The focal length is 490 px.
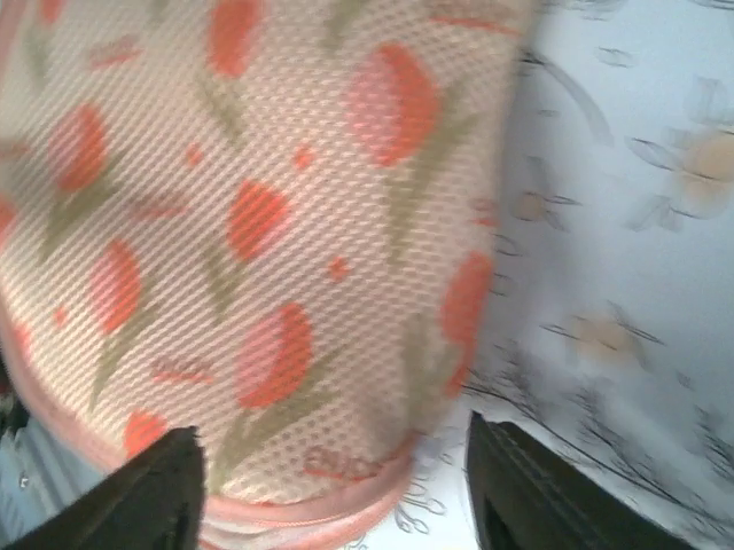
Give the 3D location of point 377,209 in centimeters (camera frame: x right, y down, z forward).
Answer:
(0.2, -1.6, 11.9)

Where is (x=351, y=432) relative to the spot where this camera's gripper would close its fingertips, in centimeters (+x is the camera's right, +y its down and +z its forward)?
(0.1, 0.4, 2.4)

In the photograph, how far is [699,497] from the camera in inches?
4.44

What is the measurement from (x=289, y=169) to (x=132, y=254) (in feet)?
0.20

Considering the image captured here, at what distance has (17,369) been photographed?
16.7 centimetres

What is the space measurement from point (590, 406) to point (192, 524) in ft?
0.32

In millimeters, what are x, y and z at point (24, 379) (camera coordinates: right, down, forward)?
(-121, 37, 165)

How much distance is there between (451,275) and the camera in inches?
4.58

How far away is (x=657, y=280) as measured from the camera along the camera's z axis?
11.9cm

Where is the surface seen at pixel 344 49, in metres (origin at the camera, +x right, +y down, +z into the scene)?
(-0.006, -0.056, 0.122)

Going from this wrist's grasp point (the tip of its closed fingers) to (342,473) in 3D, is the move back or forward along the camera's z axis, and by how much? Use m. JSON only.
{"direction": "forward", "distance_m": 0.023}

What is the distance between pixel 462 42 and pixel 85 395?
0.15 metres

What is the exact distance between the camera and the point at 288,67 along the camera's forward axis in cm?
12.6

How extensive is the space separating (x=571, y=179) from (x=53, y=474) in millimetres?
312

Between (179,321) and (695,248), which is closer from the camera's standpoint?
(695,248)

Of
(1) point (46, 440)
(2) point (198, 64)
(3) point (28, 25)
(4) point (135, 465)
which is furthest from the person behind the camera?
(1) point (46, 440)

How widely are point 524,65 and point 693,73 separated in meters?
0.04

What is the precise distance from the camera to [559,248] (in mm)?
132

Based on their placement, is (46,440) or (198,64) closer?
(198,64)

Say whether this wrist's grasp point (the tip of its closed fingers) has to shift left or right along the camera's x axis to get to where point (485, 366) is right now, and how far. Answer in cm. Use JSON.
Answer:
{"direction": "right", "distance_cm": 3.8}

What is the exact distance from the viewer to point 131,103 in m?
0.14

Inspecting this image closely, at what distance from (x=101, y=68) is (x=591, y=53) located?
141 millimetres

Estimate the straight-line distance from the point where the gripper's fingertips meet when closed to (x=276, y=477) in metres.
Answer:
0.04

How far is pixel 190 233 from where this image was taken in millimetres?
139

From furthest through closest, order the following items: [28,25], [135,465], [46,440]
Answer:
[46,440] > [28,25] > [135,465]

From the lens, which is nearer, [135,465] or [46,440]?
[135,465]

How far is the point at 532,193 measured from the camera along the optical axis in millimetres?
137
